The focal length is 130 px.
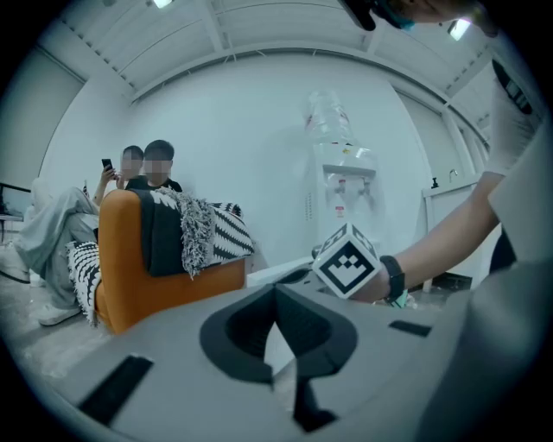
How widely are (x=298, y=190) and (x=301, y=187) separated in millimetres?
24

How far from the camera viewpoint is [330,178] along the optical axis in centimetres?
49.0

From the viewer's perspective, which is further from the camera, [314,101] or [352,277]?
[314,101]

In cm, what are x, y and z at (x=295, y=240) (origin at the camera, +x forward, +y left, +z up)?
(76.6, -11.6, -11.7)

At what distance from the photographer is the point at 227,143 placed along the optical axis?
0.859m

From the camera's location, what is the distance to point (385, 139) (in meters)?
0.767

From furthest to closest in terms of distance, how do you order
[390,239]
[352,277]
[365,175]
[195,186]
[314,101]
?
[195,186], [390,239], [314,101], [365,175], [352,277]

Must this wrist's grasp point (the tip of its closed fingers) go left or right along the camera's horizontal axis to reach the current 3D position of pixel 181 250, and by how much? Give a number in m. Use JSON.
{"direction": "left", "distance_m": 0.209}

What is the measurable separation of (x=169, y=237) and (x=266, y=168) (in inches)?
28.49

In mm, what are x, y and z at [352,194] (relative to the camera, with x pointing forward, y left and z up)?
(483, -312, 107)

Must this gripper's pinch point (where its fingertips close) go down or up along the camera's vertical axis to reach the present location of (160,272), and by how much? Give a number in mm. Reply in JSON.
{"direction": "down", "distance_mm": 43}

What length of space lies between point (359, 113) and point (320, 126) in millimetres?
707

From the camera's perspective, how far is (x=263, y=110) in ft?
2.848

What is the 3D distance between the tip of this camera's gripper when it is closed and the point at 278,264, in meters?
0.688

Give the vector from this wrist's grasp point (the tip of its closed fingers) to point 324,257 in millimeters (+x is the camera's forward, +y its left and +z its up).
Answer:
(43, -51, 8)

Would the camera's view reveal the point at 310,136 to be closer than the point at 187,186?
Yes

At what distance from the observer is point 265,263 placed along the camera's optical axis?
0.771 m

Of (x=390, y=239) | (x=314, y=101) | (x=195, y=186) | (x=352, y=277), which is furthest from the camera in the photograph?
(x=195, y=186)

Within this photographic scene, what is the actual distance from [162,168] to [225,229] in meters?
0.712

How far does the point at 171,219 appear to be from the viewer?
223 millimetres

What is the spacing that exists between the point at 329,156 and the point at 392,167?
0.730 m

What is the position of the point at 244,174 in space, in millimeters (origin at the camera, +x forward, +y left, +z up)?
(824, 215, 306)

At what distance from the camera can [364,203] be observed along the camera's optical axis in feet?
1.568

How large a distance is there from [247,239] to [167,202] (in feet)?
1.347

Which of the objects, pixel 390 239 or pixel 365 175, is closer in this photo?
pixel 365 175

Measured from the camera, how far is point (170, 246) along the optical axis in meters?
0.214

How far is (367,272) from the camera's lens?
0.441ft
